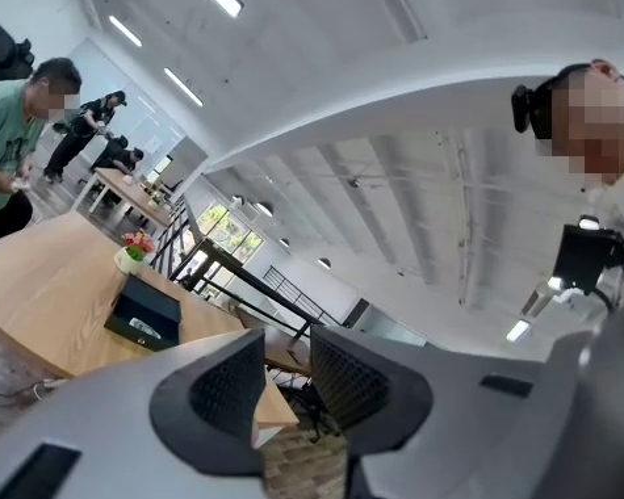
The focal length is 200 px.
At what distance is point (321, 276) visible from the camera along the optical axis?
7.135 metres

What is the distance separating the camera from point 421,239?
170.12 inches

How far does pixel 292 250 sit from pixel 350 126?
6502 mm

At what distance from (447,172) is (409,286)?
479.1cm

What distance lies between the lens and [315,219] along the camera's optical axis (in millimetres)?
7144

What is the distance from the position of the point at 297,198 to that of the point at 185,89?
444.3 cm

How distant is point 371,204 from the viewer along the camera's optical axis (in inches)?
176.93

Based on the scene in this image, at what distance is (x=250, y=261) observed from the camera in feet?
23.419

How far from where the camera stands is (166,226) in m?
1.810

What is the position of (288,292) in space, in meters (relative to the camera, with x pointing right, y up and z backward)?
(-0.821, -1.533, -7.005)

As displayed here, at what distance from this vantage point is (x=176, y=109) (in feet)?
11.770

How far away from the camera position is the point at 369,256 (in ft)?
22.817

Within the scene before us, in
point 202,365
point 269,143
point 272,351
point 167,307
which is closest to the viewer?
point 202,365

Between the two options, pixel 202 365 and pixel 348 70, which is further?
pixel 348 70

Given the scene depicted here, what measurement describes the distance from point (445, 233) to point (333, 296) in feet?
14.104

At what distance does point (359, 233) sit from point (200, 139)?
527.3 centimetres

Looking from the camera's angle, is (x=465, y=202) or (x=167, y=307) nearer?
(x=167, y=307)

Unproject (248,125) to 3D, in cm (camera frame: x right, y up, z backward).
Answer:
(-159.1, 325.6, -441.2)

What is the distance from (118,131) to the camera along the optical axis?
2.883 meters

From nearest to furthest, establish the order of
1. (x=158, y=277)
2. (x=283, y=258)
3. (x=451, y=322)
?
(x=158, y=277), (x=451, y=322), (x=283, y=258)

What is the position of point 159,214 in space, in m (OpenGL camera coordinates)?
(-1.748, 0.374, -1.863)

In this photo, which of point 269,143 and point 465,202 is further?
point 465,202

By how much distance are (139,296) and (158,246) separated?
2626 mm
